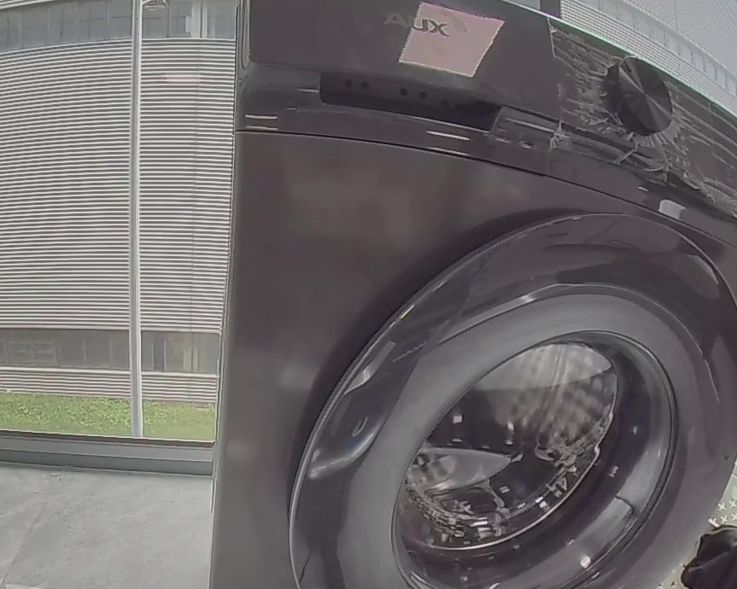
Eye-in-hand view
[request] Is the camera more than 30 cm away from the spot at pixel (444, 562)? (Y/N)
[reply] Y.
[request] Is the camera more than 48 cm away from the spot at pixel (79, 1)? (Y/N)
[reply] Y.
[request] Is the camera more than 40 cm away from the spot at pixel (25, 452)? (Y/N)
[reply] Y.
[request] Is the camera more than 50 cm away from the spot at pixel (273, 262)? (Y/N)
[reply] N.
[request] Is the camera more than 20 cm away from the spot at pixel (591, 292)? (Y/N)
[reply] Y.
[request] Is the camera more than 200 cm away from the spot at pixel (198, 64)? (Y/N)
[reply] N.
